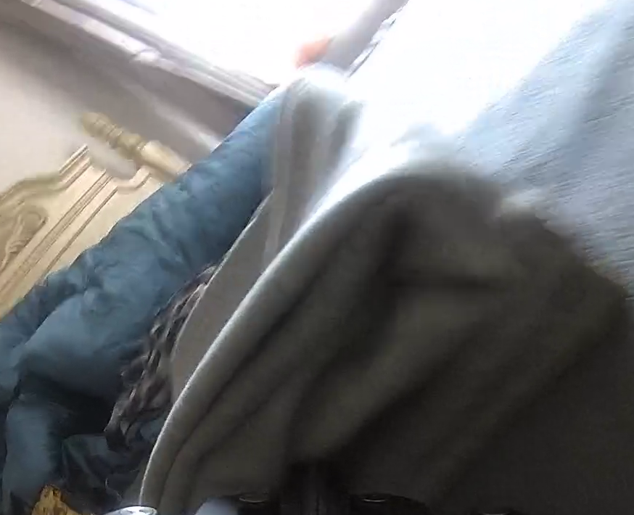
Given the point at column 321, row 318 and the point at column 129, row 71, the farther one from the lens is the point at column 129, row 71.
Of the two, the point at column 43, row 135 and the point at column 603, row 43, the one nearest the camera is the point at column 603, row 43.
The camera sees the point at column 307, row 392 at a depth of 0.102 m.
From the camera's viewpoint, the farther of the point at column 170, row 310 and the point at column 553, row 399 is the point at column 170, row 310.
As the crow flies, the point at column 43, row 135 to the point at column 170, row 310 is 1.505 m.
